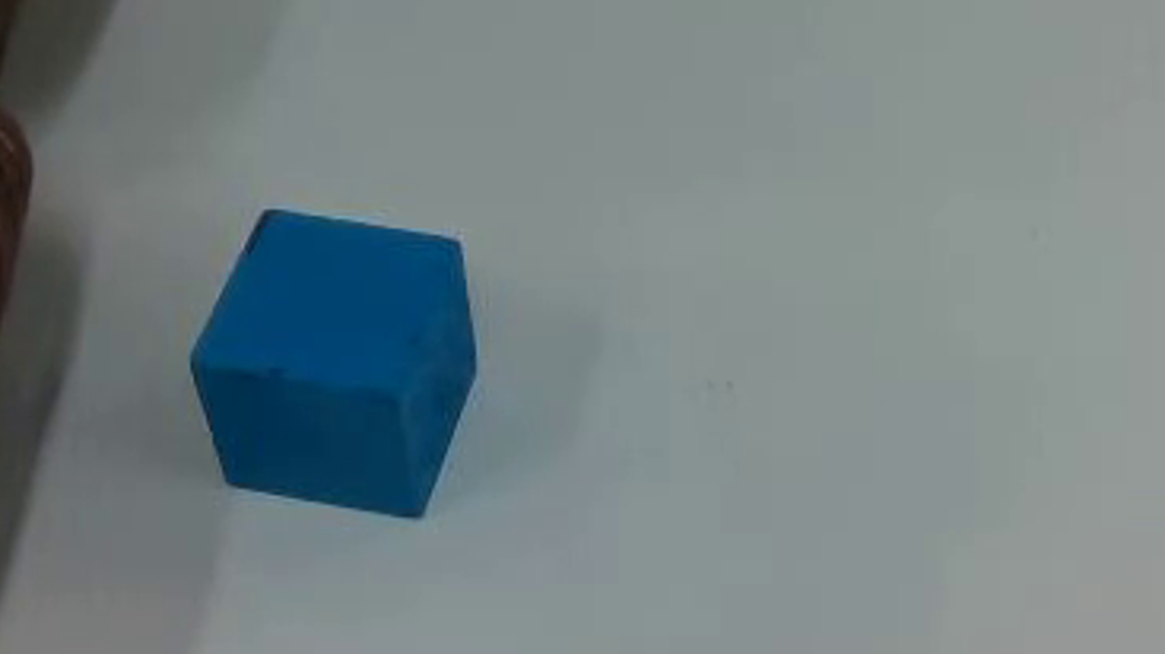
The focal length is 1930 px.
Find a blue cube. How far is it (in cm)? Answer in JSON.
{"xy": [334, 360], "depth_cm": 43.6}
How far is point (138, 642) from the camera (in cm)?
44.7
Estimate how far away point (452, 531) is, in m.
0.466
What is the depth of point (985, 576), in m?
0.456
